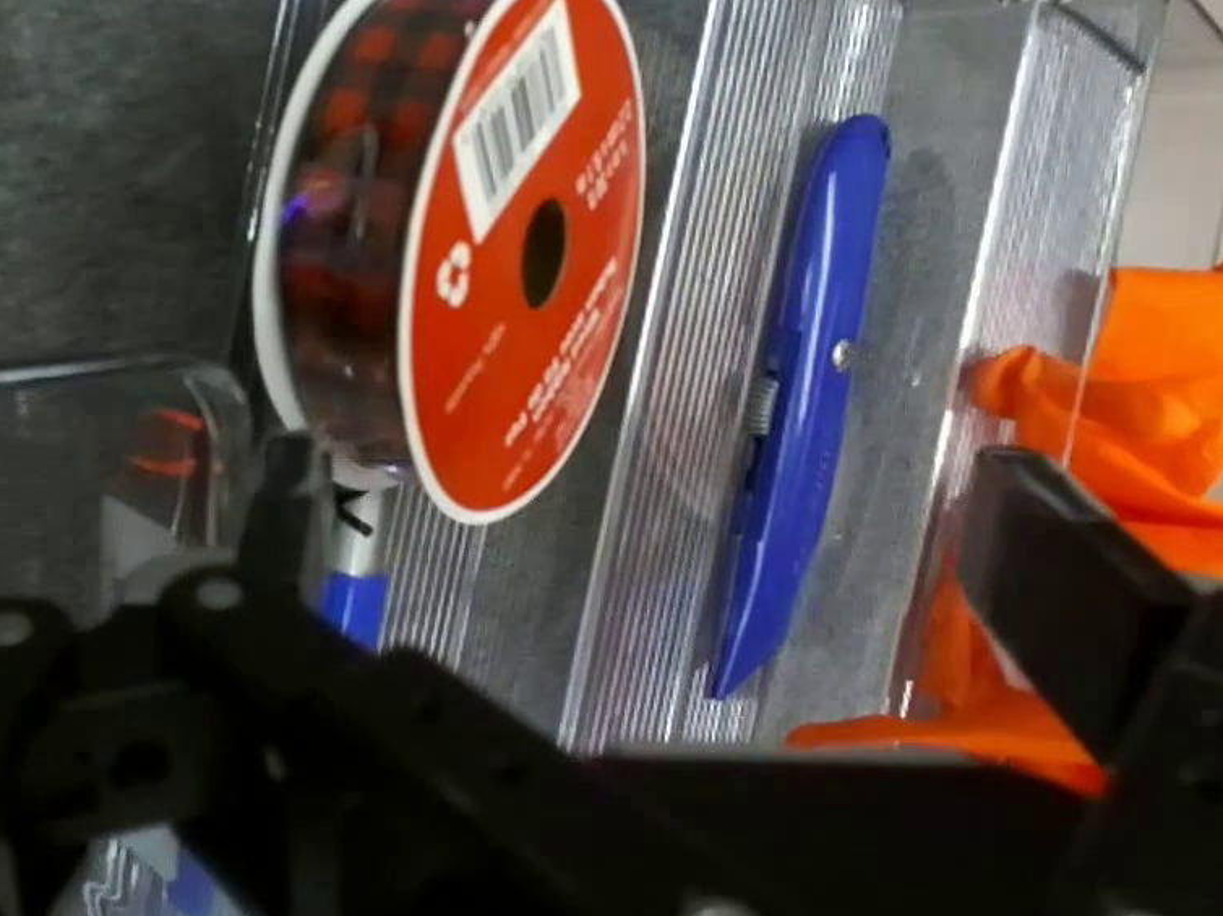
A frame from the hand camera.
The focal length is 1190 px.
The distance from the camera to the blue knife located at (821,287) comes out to 32.0 cm.
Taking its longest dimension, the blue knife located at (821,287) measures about 15.6 cm.
